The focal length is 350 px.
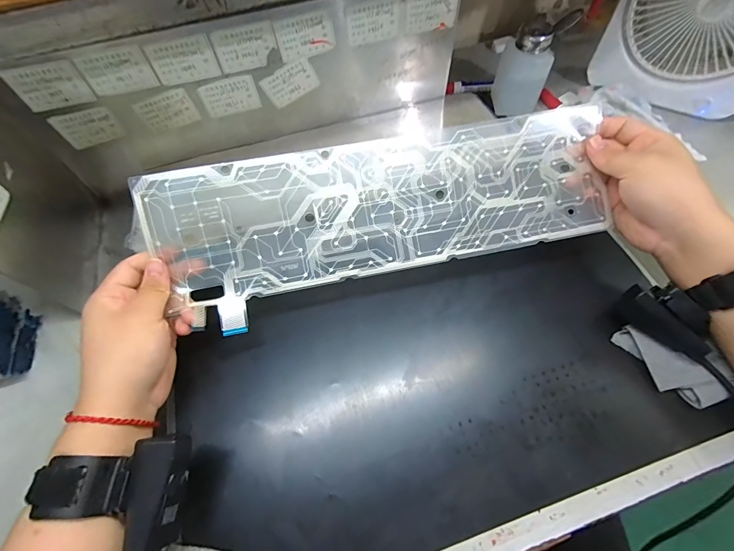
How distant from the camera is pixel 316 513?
0.27 m

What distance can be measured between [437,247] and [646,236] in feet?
0.60

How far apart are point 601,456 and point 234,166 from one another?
1.290ft

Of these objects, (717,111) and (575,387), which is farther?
(717,111)

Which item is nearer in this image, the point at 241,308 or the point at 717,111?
the point at 241,308

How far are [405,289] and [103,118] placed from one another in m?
0.37

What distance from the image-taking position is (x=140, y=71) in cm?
34.2

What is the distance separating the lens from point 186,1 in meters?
0.23

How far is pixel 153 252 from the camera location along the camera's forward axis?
30.3 centimetres

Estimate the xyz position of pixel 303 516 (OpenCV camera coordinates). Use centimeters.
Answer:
(-5.0, 19.0, 27.3)

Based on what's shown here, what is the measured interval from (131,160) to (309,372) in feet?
1.11

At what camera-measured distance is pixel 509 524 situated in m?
0.27

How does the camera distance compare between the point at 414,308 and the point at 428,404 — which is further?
the point at 414,308

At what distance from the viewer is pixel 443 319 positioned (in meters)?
0.34

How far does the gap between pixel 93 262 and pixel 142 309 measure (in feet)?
0.61

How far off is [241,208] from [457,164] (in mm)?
205

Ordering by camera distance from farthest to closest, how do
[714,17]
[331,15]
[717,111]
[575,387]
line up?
[717,111]
[714,17]
[331,15]
[575,387]

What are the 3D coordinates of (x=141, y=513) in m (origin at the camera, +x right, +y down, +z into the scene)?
(-0.149, 0.156, 0.228)

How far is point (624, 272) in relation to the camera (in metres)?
0.37

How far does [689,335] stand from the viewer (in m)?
0.30

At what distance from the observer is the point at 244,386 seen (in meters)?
0.33

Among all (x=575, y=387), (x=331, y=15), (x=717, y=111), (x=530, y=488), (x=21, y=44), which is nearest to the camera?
(x=21, y=44)

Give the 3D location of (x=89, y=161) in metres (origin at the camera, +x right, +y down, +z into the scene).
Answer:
(-0.329, -0.135, 0.411)
